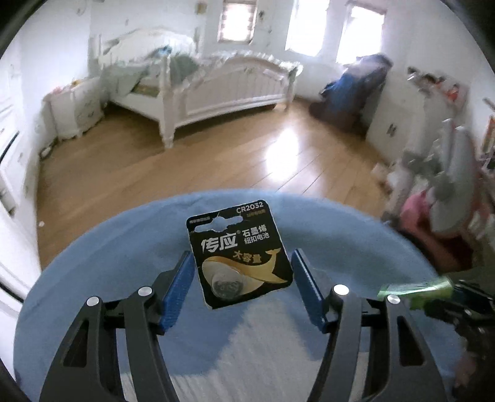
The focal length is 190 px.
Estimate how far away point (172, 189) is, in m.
1.02
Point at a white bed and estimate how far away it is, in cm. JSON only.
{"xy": [216, 90], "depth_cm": 133.6}
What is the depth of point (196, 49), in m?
2.55
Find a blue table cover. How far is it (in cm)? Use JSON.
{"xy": [108, 263], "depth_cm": 13.0}
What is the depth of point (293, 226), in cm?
18.6
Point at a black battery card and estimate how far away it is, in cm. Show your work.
Pixel: (239, 256)
Opposite edges: (195, 265), (282, 242)
Apparent span = sqrt((282 - 195)^2 + (265 - 242)^2) = 90 px
True span ≈ 5.6 cm
Depth = focal length * true span / apparent span = 190 * 5.6 / 90 = 11.8 cm
